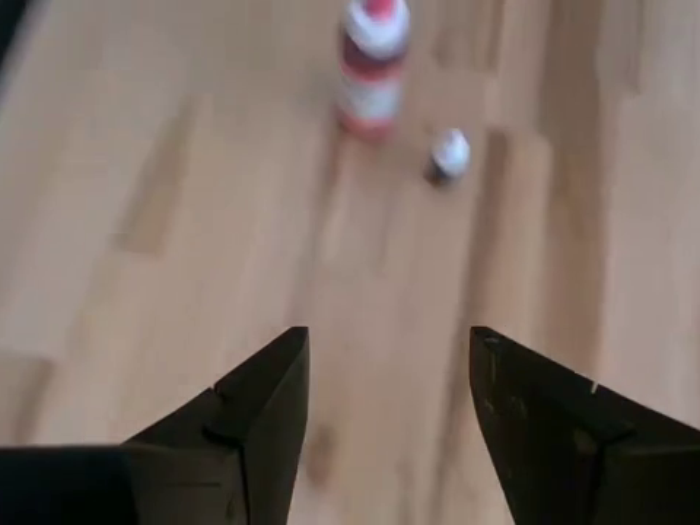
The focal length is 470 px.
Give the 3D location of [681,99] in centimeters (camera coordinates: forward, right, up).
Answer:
(32.2, 22.8, 11.2)

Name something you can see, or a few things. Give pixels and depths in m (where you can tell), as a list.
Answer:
- pink cap (379, 6)
- white cap (448, 155): 0.263 m

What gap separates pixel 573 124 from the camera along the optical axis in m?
0.314

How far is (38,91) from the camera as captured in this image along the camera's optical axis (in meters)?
0.300

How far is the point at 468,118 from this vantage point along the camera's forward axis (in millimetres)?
311

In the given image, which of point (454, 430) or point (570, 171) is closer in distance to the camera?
point (454, 430)

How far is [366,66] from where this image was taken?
23.4 centimetres

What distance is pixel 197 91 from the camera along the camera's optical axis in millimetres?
306

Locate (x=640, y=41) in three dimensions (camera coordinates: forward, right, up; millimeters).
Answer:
(331, 205, 156)

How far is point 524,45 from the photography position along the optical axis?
32.5 centimetres

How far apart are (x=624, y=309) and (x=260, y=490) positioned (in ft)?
0.943

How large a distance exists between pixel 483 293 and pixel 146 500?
268 mm

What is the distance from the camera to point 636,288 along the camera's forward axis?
11.51 inches

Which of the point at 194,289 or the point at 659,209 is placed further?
the point at 659,209

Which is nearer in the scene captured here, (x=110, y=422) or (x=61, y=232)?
(x=110, y=422)

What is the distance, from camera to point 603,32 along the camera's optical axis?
33.1cm

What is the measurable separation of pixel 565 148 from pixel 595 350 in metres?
0.132
